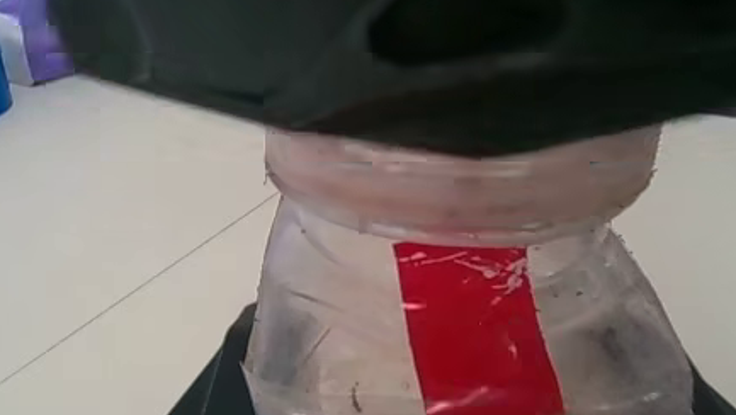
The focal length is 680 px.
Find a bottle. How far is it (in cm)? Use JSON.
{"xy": [471, 380], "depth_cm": 5.7}
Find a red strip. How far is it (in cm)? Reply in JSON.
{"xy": [495, 409], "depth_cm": 5.6}
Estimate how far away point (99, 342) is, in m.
0.280
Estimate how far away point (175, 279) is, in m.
0.321
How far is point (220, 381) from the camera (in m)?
0.069
